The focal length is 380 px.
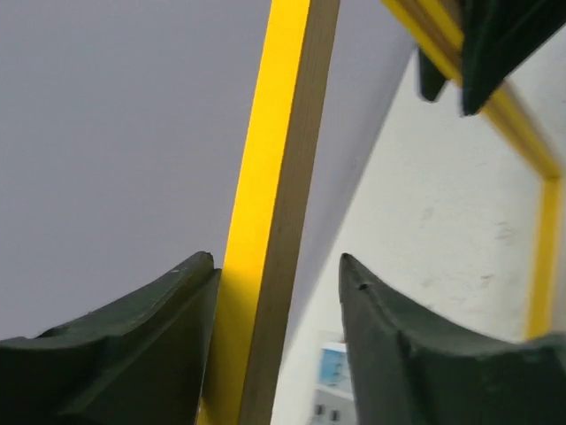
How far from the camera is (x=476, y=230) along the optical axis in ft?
1.843

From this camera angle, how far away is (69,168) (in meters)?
0.601

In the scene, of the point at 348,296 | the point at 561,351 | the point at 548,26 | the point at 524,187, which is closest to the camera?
the point at 561,351

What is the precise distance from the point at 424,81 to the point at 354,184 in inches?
23.67

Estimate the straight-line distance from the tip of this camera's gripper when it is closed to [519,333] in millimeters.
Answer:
449

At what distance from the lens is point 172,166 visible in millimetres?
673

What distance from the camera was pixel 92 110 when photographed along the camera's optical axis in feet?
1.978

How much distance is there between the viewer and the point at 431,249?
61.5 centimetres

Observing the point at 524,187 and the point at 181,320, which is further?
the point at 524,187

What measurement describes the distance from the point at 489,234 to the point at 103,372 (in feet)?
1.900

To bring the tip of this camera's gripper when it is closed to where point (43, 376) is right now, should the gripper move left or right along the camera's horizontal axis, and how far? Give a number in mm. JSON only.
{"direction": "left", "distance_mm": 29}

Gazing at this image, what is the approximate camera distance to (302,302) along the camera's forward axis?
83.6cm

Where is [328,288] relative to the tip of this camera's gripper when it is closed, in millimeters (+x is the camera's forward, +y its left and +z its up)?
(634, -96, -136)

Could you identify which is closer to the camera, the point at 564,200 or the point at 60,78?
the point at 564,200

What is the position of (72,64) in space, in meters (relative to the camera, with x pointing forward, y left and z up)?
(0.583, 0.318, 0.225)

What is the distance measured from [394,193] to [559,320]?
1.166ft

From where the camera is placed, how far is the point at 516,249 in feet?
1.652

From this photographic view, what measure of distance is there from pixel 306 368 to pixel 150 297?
2.352 feet

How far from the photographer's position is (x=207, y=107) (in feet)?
2.241

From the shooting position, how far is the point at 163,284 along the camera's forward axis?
4.15 inches

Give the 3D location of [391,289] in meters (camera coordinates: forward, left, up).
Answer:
(0.101, -0.029, -0.021)

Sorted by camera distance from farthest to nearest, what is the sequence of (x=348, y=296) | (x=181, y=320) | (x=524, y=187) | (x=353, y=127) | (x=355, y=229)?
(x=353, y=127) → (x=355, y=229) → (x=524, y=187) → (x=348, y=296) → (x=181, y=320)

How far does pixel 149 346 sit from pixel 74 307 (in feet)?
2.137

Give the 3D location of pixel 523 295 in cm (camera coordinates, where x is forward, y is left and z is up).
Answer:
(47.4, -30.5, -10.5)

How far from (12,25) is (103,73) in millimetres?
127

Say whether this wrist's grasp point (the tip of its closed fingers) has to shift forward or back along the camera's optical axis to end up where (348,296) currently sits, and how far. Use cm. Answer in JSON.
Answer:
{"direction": "back", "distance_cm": 2.3}

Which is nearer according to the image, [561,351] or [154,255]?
[561,351]
